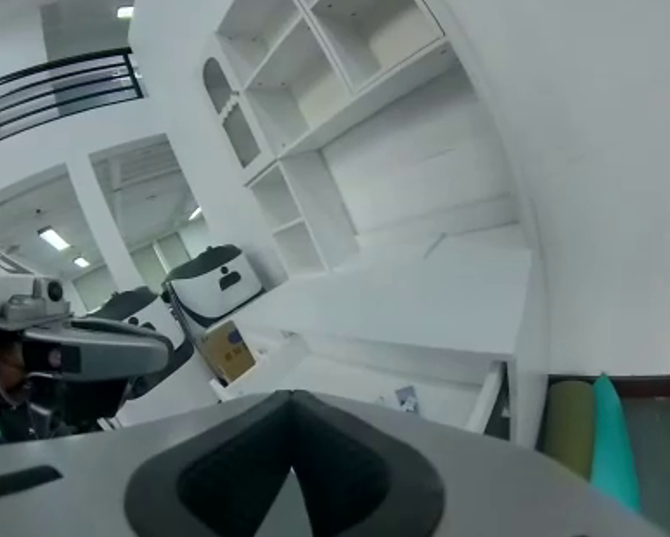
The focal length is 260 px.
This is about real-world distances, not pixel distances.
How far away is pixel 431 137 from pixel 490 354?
724mm

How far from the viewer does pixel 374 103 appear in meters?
0.760

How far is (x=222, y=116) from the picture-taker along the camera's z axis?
3.279 feet

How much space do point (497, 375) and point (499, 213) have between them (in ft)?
1.955

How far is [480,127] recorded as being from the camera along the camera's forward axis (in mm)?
704

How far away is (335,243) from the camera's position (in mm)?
1103

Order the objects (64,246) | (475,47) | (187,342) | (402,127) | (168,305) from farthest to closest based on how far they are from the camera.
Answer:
(64,246) > (168,305) > (187,342) > (402,127) > (475,47)

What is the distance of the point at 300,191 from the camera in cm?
100.4

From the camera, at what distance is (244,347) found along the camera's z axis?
131.6 cm

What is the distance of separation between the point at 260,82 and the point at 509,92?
857 mm

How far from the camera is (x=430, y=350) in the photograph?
0.429 meters

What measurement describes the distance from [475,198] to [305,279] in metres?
0.724

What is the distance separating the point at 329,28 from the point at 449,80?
1.286ft

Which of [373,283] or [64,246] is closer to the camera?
[373,283]

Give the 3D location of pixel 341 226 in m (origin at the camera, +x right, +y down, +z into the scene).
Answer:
(0.032, -0.186, 1.145)

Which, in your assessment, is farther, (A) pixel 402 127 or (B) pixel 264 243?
(B) pixel 264 243

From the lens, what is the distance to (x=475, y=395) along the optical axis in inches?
17.24

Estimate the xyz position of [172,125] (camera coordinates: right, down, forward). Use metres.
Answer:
(-1.410, -1.289, 1.856)

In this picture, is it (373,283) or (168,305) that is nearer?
(373,283)

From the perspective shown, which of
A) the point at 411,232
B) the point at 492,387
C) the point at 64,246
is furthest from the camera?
the point at 64,246

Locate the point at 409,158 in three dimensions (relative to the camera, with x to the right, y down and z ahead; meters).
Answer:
(0.273, -0.388, 0.894)

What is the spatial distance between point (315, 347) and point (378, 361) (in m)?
0.227

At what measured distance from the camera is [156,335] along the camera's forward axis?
16.8 centimetres
